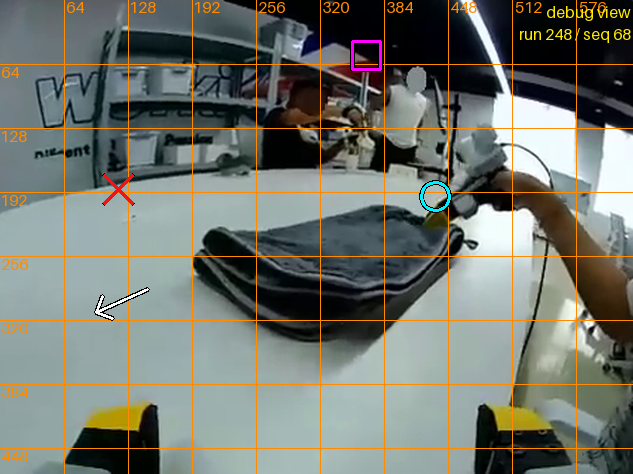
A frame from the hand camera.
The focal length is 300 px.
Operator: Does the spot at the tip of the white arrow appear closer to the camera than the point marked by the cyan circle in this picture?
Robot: Yes.
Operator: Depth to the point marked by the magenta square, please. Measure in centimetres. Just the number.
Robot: 437.6
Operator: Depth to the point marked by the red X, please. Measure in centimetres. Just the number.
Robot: 79.7
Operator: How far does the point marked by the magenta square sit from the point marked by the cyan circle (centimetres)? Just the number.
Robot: 443.2
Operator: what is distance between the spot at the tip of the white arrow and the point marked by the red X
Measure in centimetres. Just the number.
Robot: 78.5
